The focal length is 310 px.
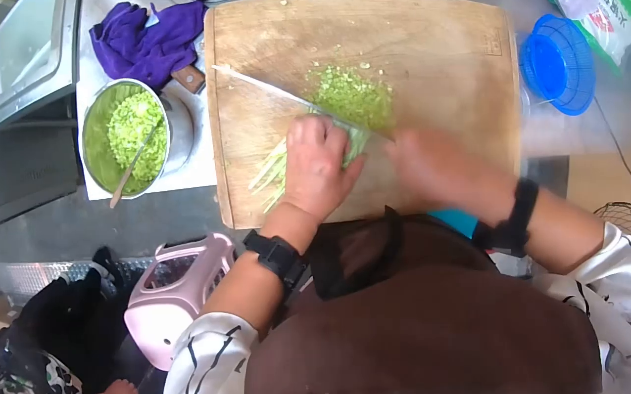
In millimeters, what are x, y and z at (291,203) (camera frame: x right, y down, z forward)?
(-29, 8, 370)

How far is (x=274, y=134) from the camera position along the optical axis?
0.41m

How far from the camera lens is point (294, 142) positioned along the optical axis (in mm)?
367

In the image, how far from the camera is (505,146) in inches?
17.03

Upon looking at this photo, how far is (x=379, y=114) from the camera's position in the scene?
40.2 centimetres

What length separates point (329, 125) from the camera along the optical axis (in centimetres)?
36.7

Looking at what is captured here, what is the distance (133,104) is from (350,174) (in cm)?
33.5

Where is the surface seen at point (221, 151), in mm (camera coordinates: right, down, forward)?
(-133, -63, 415)

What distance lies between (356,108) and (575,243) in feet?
1.02

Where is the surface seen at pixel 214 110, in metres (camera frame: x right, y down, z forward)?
(-0.142, -0.119, 0.400)

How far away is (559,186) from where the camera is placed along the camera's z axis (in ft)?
3.45

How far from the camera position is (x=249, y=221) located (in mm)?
446

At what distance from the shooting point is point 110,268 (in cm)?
121.0

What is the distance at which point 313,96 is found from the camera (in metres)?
0.40

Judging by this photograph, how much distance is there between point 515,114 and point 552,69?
161mm

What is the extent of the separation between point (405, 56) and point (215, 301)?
0.40 metres

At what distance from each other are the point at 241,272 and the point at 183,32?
0.34 m
